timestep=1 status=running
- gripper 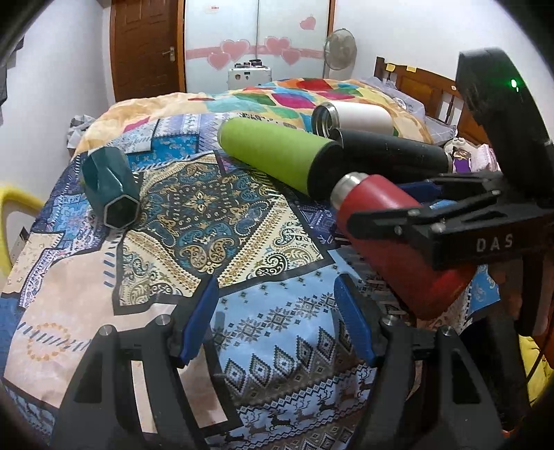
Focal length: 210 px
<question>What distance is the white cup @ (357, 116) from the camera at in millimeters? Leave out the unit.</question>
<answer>285</answer>
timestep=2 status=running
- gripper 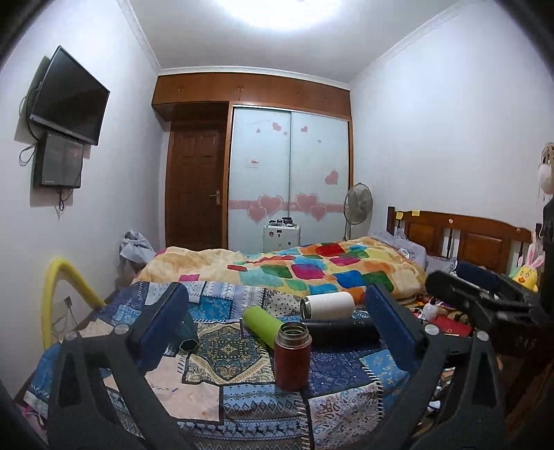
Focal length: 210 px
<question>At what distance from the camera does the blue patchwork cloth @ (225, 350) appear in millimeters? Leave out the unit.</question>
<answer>403</answer>
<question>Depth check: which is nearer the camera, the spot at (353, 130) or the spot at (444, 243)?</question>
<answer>spot at (444, 243)</answer>
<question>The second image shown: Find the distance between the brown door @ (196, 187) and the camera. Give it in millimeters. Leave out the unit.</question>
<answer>2802</answer>
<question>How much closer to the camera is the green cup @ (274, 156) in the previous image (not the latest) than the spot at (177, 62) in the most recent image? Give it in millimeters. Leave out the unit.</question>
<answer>1596</answer>
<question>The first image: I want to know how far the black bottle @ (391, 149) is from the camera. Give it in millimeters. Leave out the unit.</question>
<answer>226</answer>
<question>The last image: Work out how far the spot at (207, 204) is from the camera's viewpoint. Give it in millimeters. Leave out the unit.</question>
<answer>2850</answer>
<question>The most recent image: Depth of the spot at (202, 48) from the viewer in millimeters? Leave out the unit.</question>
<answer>1635</answer>
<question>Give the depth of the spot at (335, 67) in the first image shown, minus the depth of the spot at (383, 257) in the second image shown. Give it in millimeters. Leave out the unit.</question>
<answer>268</answer>
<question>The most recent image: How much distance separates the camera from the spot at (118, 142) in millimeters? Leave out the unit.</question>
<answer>1420</answer>
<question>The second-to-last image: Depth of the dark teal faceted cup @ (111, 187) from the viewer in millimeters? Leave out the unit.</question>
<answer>162</answer>
